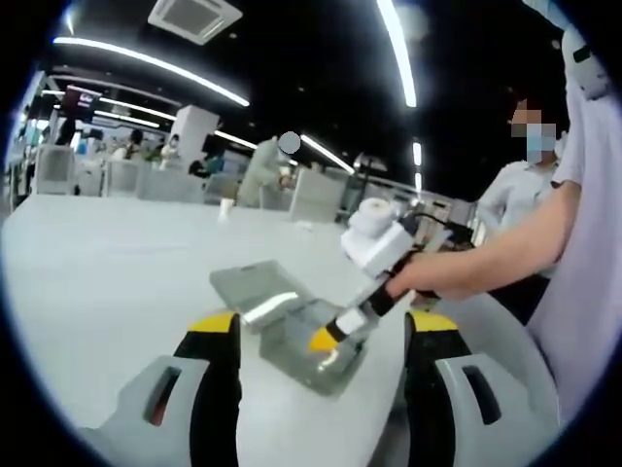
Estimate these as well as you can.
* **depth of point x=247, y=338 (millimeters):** 265
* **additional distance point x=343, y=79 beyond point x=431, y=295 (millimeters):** 2468
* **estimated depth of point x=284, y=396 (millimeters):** 179
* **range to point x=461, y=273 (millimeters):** 166
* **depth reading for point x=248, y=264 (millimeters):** 532
